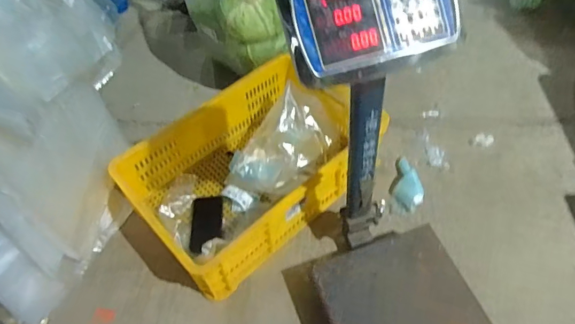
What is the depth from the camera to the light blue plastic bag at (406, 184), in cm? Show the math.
Edge pixels: (406, 158), (406, 212)
Real span across the view: about 14.2 cm
Span in pixels = 212 - 158 = 54 px
Focal length: about 420 px
Distance = focal length * real span / span in pixels = 420 * 14.2 / 54 = 110.4 cm
